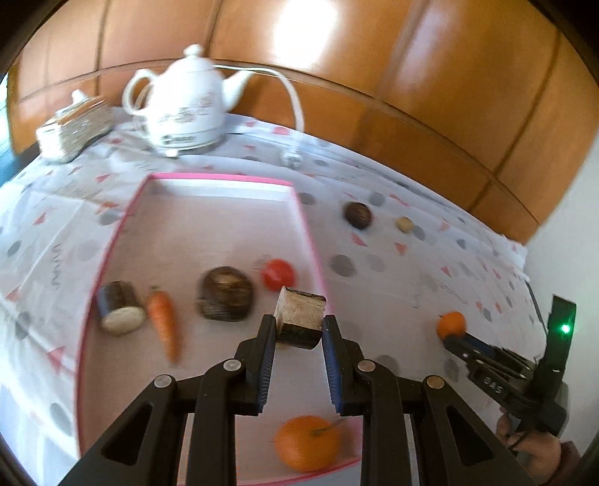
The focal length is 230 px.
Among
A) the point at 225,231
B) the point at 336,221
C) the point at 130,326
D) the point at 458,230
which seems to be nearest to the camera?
the point at 130,326

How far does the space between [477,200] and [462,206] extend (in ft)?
0.176

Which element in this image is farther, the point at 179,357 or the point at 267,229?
the point at 267,229

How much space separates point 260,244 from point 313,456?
196 mm

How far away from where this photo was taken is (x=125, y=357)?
12.5 centimetres

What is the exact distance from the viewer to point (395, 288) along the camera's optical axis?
0.849 ft

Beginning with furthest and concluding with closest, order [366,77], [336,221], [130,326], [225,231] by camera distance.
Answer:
[366,77]
[336,221]
[225,231]
[130,326]

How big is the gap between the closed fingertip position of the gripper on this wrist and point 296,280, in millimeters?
90

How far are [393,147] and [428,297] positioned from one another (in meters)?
0.353

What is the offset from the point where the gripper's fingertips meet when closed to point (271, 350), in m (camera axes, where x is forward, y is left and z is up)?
(-0.039, 0.011, -0.004)

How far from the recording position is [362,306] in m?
0.224

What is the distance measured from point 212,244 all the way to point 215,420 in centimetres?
19.2

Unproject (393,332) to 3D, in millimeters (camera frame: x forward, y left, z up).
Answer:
(214, -99, -74)

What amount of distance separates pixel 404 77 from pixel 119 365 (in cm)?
60.4

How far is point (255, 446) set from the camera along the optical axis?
11.6 cm

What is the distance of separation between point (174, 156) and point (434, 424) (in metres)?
0.427

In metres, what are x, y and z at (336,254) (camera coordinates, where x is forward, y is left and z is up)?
(0.260, -0.045, 0.006)

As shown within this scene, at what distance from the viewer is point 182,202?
0.244 metres

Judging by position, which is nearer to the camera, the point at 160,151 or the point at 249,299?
the point at 249,299

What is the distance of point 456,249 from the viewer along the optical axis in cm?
39.0

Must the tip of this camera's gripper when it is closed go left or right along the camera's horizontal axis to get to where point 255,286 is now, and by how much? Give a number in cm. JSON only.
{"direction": "left", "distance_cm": 3.7}

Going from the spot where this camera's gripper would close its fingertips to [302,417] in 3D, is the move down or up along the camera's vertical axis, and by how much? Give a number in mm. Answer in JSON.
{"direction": "down", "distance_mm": 67}

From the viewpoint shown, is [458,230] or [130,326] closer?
[130,326]

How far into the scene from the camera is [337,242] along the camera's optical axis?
275mm

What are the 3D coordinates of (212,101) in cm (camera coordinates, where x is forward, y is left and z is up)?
(28.1, 13.4, 25.1)

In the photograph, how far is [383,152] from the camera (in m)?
0.456

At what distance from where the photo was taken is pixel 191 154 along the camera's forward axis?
0.328m
